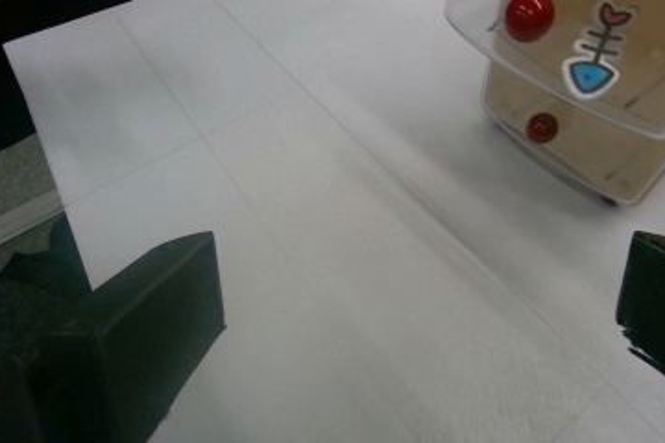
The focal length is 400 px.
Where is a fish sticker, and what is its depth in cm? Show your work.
Pixel: (590, 74)
Endpoints: (575, 46), (620, 57)
Apparent span = sqrt((620 - 575)^2 + (57 - 46)^2) = 46 px
Real span ≈ 1.9 cm
Distance = focal length * real span / apparent span = 400 * 1.9 / 46 = 16.5 cm
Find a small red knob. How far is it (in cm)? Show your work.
Pixel: (519, 28)
Endpoints: (505, 21), (553, 21)
Apparent span = 553 - 505 = 48 px
Real span ≈ 1.6 cm
Distance = focal length * real span / apparent span = 400 * 1.6 / 48 = 13.3 cm
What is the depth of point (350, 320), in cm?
22.6
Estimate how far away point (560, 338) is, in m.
0.213
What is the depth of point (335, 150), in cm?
29.8
